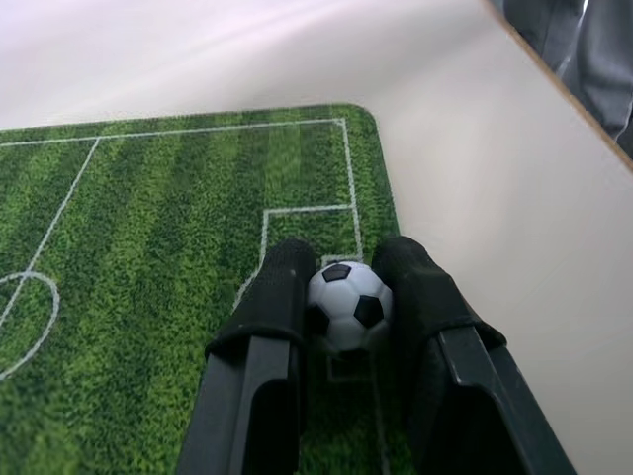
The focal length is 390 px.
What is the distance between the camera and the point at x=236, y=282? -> 0.119 m.
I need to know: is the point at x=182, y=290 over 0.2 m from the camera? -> No.
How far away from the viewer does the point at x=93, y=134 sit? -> 0.183 m.
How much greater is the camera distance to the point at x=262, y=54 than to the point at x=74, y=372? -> 0.121 m.
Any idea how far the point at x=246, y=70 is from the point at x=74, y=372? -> 0.170 m.
